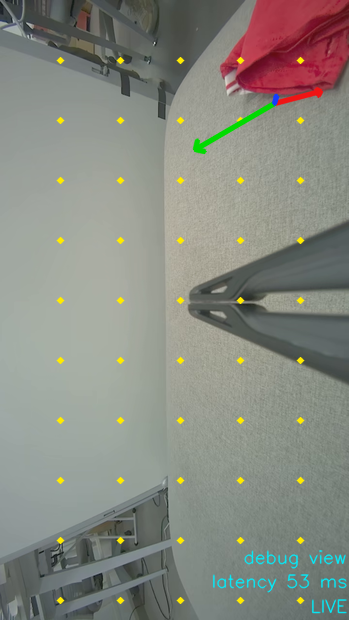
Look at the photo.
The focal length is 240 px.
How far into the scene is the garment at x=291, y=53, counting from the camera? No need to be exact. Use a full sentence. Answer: Measured from the camera, the garment at x=291, y=53 is 7 in away.
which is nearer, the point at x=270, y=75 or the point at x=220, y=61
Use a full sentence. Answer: In the comparison between the point at x=270, y=75 and the point at x=220, y=61, the closer to the camera is the point at x=270, y=75.
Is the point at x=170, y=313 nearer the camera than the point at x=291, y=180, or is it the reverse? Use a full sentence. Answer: Between the point at x=291, y=180 and the point at x=170, y=313, the nearer to the camera turns out to be the point at x=291, y=180.
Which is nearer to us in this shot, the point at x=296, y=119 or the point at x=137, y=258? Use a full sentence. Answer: In the comparison between the point at x=296, y=119 and the point at x=137, y=258, the closer to the camera is the point at x=296, y=119.
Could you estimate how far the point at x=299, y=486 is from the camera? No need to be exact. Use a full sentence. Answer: The camera is separated from the point at x=299, y=486 by 9 in.
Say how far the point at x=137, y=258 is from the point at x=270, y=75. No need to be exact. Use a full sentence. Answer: The straight-line distance between the point at x=137, y=258 and the point at x=270, y=75 is 18 in.
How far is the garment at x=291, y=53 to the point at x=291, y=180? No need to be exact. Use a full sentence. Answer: The garment at x=291, y=53 and the point at x=291, y=180 sit about 4 in from each other.
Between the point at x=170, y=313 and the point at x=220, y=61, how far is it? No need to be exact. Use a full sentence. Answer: The actual distance between the point at x=220, y=61 and the point at x=170, y=313 is close to 15 in.
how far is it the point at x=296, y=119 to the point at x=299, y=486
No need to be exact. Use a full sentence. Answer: A string stretched from the point at x=296, y=119 to the point at x=299, y=486 would measure 14 in.
